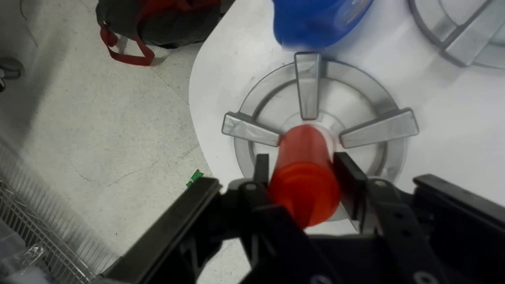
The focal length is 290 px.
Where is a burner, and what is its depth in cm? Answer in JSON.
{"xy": [318, 92], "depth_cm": 20.5}
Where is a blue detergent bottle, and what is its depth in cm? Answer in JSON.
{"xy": [313, 22], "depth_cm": 13.5}
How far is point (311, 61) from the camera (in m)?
0.20
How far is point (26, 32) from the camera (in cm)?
95.0
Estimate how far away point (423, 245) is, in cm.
7.8
